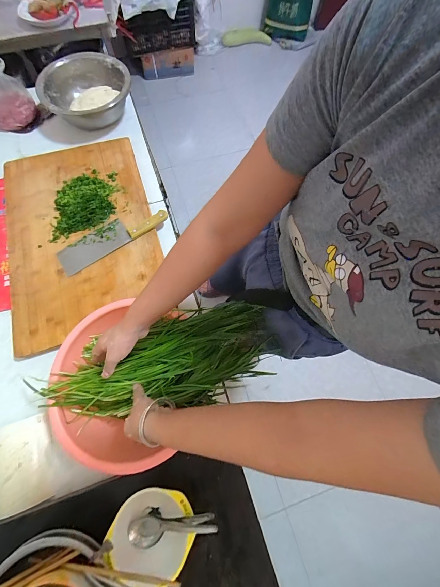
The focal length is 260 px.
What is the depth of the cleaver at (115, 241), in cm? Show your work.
Edges: (61, 268), (163, 210)
Physical span parallel to the image plane ≈ 30.6 cm
Span in pixels = √((163 − 61)² + (268 − 210)²) = 117 px
Depth = focal length × physical span ÷ span in pixels = 260 × 30.6 ÷ 117 = 68.0 cm
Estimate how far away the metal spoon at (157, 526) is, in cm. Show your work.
Edges: (127, 534), (214, 515)
Physical span parallel to the image plane ≈ 13.9 cm
Span in pixels = √((214 − 127)² + (534 − 515)²) = 89 px
Depth = focal length × physical span ÷ span in pixels = 260 × 13.9 ÷ 89 = 40.6 cm
